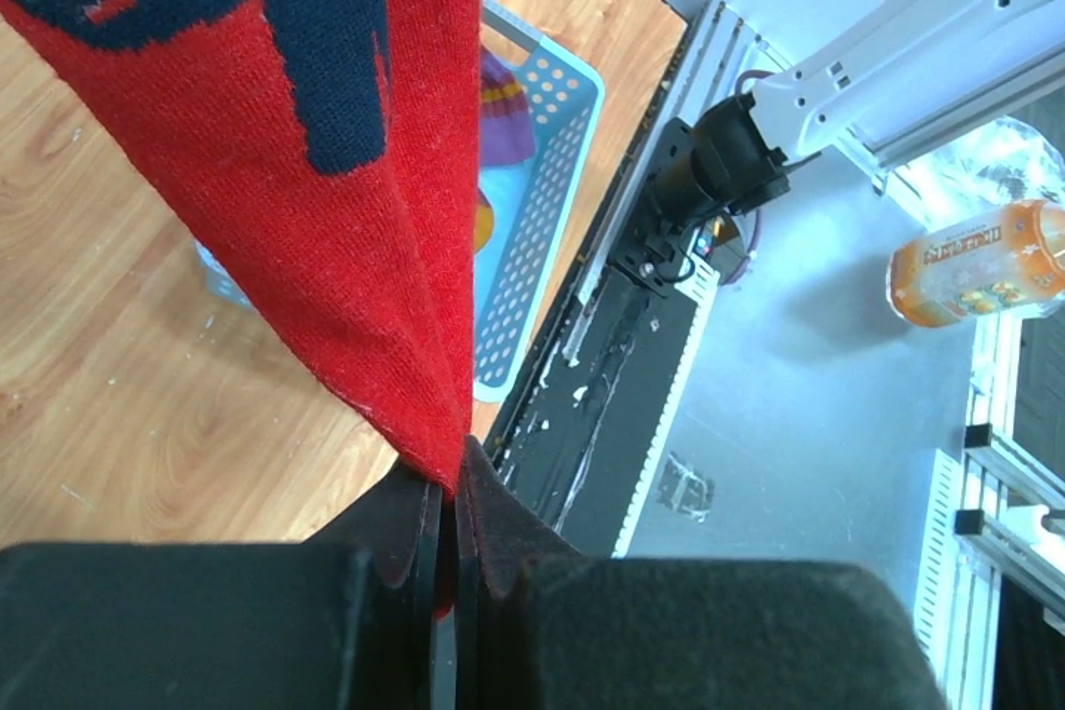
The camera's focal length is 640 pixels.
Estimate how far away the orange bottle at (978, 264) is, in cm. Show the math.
Real span ≈ 9.9 cm
Edge pixels: (969, 220), (989, 313)
Span in pixels = √((989 − 969)² + (313 − 220)²) = 95 px
Depth = focal length × real span ÷ span in pixels = 640 × 9.9 ÷ 95 = 66.7 cm
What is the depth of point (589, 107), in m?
0.505
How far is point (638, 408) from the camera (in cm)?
54.9
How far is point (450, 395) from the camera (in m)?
0.104
